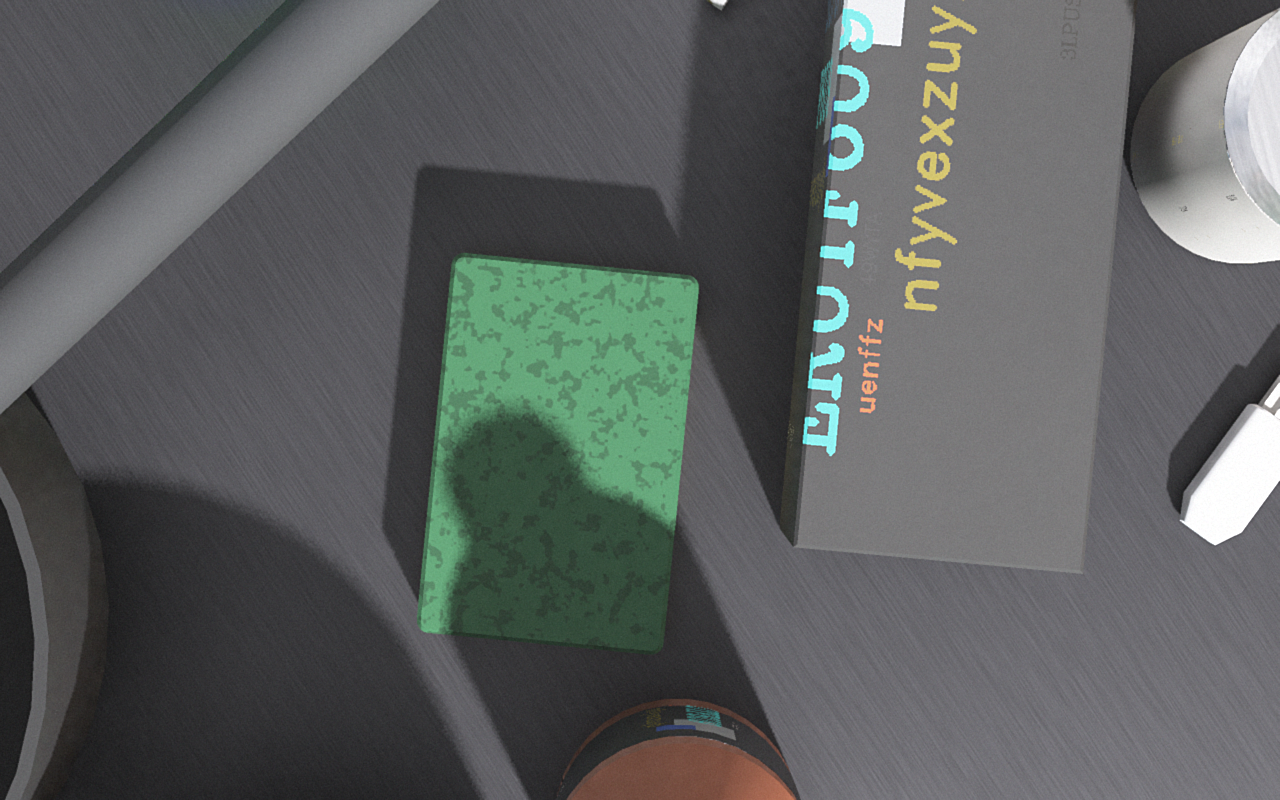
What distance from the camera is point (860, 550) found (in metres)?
0.720

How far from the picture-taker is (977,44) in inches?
28.24

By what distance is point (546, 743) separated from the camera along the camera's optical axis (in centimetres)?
79.3

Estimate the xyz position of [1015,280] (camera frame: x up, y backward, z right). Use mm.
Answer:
(26, -718, 82)

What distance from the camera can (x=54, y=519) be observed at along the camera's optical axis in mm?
735

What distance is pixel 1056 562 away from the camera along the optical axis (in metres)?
0.719

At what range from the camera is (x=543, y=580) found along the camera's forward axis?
0.766 metres

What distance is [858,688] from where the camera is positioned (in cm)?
79.3

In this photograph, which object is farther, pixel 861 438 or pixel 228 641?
pixel 228 641

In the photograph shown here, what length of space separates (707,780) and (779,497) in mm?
113

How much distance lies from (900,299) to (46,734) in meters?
0.208

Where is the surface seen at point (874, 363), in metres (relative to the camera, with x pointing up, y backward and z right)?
(0.008, -0.719, 0.051)

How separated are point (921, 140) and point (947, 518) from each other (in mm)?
83

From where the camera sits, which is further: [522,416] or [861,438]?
[522,416]

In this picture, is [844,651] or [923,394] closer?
[923,394]

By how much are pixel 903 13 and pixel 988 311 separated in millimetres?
68

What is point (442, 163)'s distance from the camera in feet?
2.592

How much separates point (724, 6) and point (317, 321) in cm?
12.4

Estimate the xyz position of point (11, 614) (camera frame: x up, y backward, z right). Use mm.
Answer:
(-52, -788, -151)

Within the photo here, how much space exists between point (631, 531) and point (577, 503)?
0.014 meters

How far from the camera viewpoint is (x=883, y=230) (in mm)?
718
